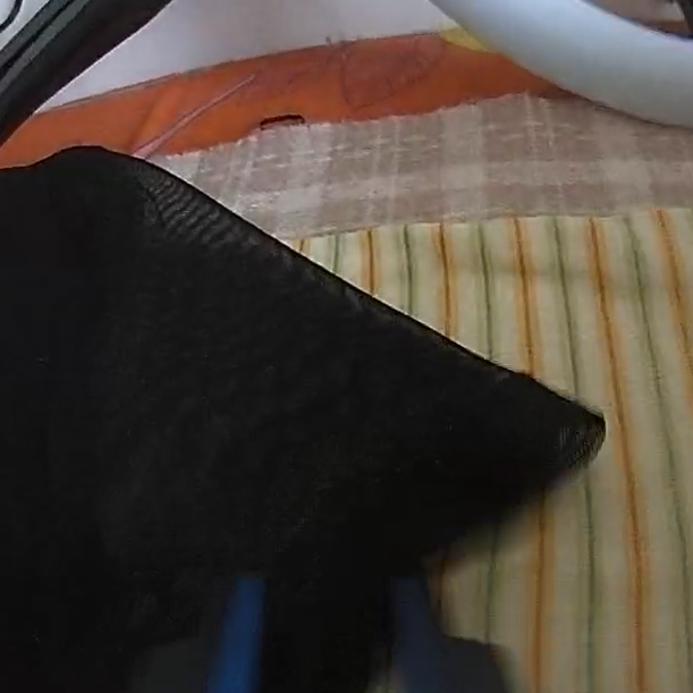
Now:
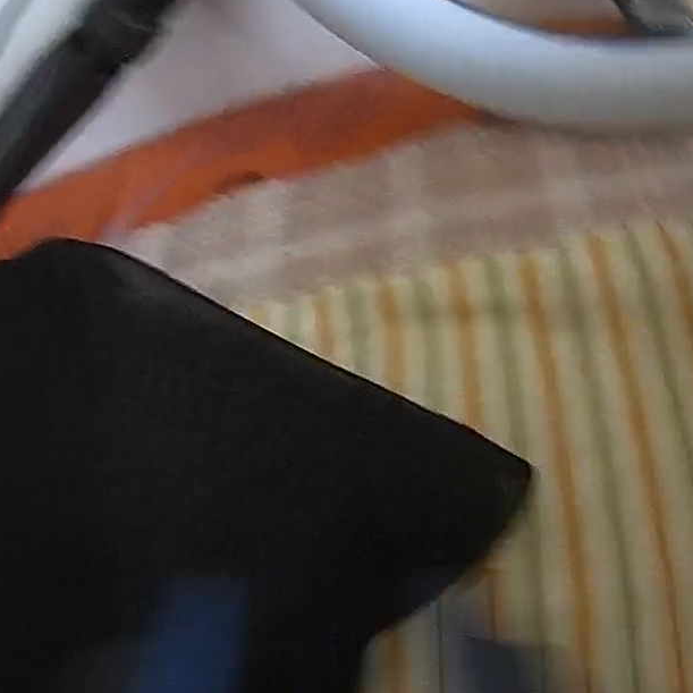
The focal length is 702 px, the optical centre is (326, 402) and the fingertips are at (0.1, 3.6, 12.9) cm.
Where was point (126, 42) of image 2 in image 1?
out of view
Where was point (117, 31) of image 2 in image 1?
out of view
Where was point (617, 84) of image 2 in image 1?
[688, 75]
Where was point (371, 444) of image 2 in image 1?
[417, 388]
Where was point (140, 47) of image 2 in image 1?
out of view
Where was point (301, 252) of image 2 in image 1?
[344, 193]
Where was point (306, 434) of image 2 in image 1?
[348, 371]
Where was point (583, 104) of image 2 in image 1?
[654, 90]
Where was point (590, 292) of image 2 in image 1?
[655, 265]
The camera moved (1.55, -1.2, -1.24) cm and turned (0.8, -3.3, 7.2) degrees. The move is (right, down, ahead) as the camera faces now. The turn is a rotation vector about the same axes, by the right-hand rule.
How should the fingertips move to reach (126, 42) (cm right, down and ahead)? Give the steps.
Match in image 1: out of view, so can't triangulate
Depth by eye: about 21.8 cm
Right of the camera: about -7.1 cm
Down from the camera: about -12.8 cm
Offset = (right, down, depth) - fingertips = (-7.1, -12.8, 21.8) - (0.1, 3.6, 12.9) = (-7.2, -16.4, 8.9) cm
If I closed now, would that point be between the fingertips? no
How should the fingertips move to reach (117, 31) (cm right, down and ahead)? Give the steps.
Match in image 1: out of view, so can't triangulate
Depth by eye: about 21.2 cm
Right of the camera: about -7.3 cm
Down from the camera: about -12.9 cm
Offset = (right, down, depth) - fingertips = (-7.3, -12.9, 21.2) - (0.1, 3.6, 12.9) = (-7.4, -16.5, 8.3) cm
If I closed now, would that point be between the fingertips? no
